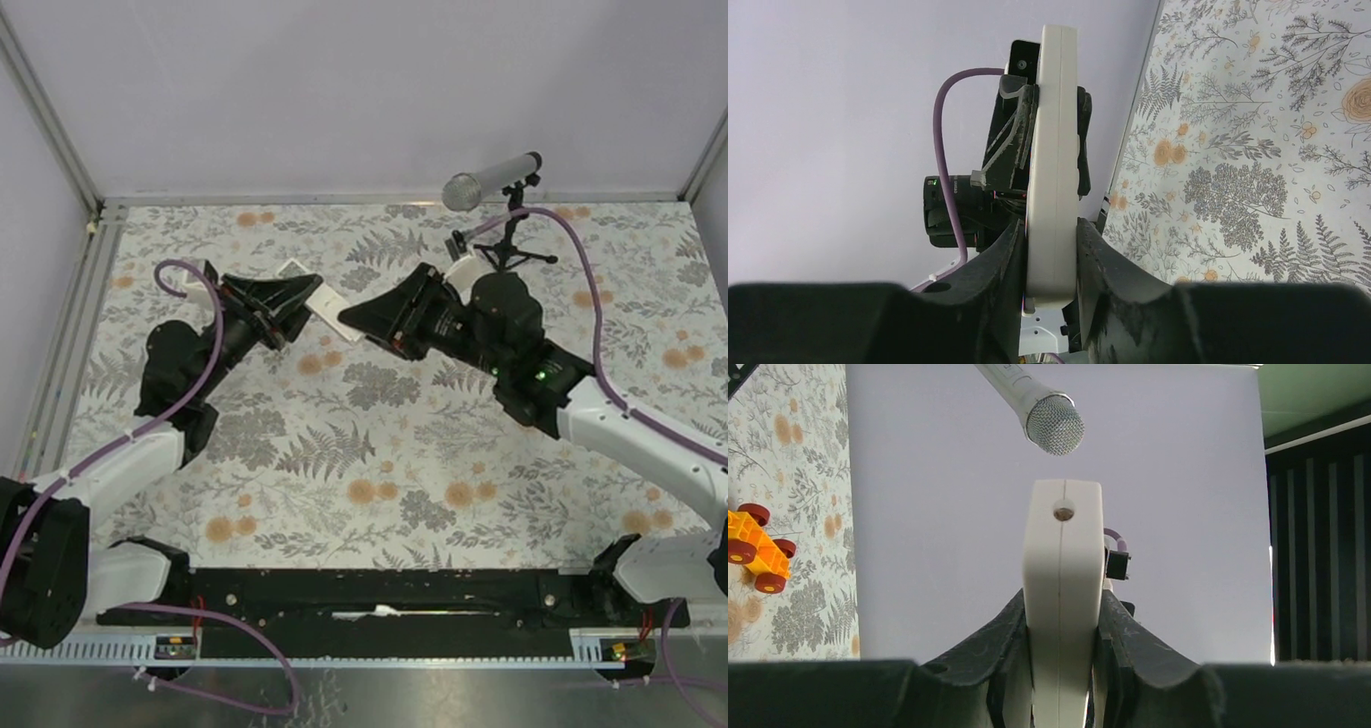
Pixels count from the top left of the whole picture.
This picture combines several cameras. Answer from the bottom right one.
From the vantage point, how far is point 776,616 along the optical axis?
0.492m

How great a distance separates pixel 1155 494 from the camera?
879mm

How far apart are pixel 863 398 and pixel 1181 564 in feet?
2.536

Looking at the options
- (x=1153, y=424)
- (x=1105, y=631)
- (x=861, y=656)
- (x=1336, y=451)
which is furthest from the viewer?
(x=1336, y=451)

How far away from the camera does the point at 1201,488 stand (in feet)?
2.925

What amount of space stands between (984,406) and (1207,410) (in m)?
0.520

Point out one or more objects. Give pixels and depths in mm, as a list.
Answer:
- remote (1063, 588): 98 mm

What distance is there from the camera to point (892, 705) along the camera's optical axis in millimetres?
35

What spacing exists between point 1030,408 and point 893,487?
1.919 feet

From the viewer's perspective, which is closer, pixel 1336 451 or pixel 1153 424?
pixel 1153 424

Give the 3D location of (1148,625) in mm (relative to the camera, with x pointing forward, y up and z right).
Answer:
(880, -185, 230)

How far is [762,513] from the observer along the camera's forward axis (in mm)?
427

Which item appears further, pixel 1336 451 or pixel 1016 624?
pixel 1336 451

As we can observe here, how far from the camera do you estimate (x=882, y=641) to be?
2.662 feet

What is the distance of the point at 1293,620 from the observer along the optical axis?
228.9 cm

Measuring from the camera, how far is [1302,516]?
7.216 feet

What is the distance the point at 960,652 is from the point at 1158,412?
903 mm

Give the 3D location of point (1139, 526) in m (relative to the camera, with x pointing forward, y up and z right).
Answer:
(0.875, 0.045, 0.208)
